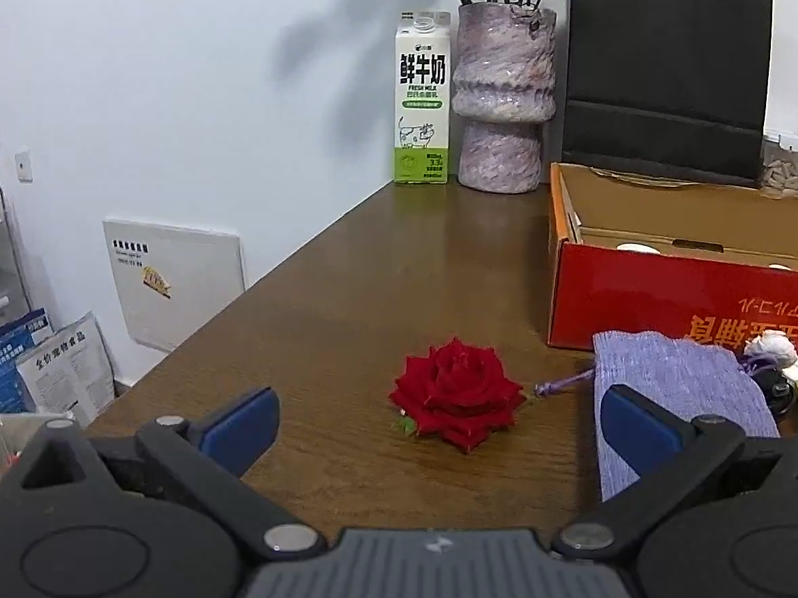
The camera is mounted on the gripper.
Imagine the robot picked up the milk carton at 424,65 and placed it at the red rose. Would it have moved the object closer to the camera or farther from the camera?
closer
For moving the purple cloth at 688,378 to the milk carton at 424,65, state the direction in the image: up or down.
up
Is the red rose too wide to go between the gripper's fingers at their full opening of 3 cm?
yes
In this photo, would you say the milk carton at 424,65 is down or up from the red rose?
up
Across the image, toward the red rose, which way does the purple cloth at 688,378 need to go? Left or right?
left
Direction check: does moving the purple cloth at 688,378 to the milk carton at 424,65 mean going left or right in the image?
left
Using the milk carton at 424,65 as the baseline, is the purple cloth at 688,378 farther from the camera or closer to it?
closer
